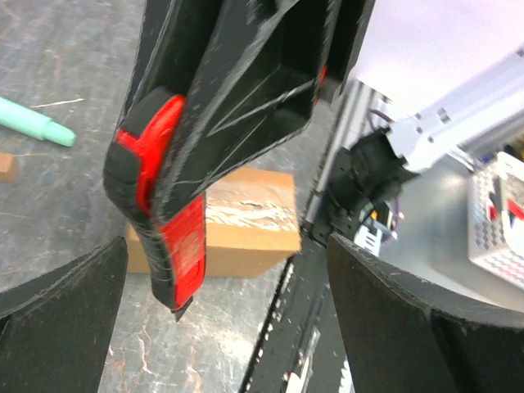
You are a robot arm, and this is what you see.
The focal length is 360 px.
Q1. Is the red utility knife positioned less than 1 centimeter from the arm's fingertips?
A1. no

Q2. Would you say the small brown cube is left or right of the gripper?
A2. For the small brown cube, it's left.

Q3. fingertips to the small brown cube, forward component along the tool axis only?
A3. About 21.3 centimeters.

